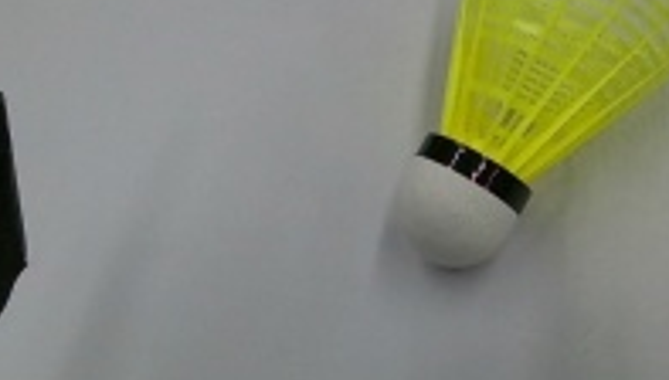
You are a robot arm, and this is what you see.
The camera sees the shuttlecock at (555, 52) at a depth of 15 centimetres.
The spot at pixel (640, 52) lies at roughly 15 centimetres from the camera.
The distance from the camera to the spot at pixel (358, 62) minus the distance to the spot at pixel (32, 351) comes out to 3 centimetres.
A string stretched from the shuttlecock at (555, 52) to the spot at pixel (358, 62) would measure 7 centimetres.
The range from the camera to the spot at pixel (52, 320) is 18 centimetres.
